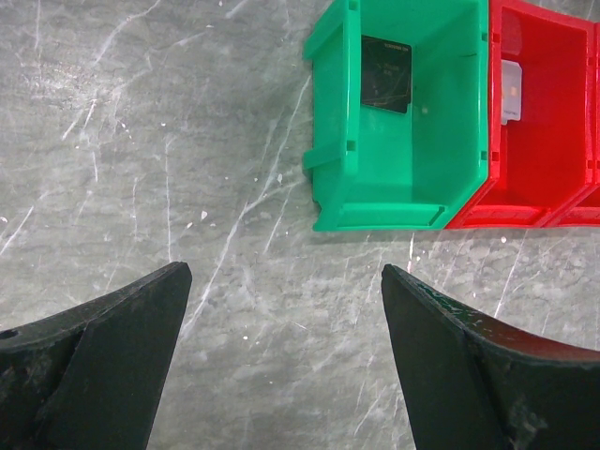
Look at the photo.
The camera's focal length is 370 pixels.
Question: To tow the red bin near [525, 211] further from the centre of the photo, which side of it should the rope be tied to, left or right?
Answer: Right.

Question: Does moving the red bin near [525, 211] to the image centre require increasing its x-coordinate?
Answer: No.

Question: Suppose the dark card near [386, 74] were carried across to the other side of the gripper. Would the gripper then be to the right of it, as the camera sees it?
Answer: Yes.

